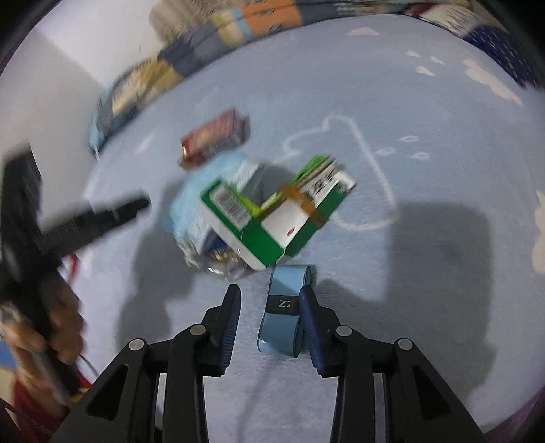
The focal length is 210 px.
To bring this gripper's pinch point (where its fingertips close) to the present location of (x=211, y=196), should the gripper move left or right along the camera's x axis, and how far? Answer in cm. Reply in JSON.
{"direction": "left", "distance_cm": 3.7}

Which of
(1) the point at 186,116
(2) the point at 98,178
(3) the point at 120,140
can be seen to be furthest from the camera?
(3) the point at 120,140

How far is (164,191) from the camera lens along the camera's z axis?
255 mm

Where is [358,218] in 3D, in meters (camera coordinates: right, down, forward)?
(0.063, -0.012, 0.136)

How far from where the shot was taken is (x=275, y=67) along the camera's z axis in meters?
0.29

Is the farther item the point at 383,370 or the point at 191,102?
the point at 191,102

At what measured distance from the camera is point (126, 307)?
8.06 inches

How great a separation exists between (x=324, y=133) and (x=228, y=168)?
0.10 meters

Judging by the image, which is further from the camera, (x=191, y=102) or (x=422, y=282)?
(x=191, y=102)

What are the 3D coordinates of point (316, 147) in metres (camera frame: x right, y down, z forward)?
(0.043, -0.080, 0.174)

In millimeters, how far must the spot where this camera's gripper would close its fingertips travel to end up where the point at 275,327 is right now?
23

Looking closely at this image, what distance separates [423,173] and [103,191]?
65.4 cm

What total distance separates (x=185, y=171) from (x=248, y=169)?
0.497ft

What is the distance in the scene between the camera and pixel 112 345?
0.649 ft

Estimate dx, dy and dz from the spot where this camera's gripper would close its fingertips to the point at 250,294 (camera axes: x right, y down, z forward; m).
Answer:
(-0.014, 0.006, 0.019)

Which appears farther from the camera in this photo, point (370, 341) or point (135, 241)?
point (135, 241)

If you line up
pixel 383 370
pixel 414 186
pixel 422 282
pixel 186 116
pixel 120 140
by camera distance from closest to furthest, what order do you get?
pixel 383 370 < pixel 422 282 < pixel 414 186 < pixel 186 116 < pixel 120 140

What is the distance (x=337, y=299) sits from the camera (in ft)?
0.40

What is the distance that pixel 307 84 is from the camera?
0.739 ft

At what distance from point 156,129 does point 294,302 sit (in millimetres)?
500

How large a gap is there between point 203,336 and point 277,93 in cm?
29.1

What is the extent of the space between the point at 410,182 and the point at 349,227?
6.2 cm

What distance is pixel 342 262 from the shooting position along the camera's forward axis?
13.1 centimetres

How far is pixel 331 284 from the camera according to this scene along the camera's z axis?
0.421 ft

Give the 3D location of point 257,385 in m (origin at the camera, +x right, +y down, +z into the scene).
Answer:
(-0.008, 0.106, 0.120)

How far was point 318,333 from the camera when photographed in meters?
0.08

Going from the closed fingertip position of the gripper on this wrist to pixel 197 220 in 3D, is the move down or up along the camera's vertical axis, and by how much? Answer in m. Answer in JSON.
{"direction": "up", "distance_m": 0.046}
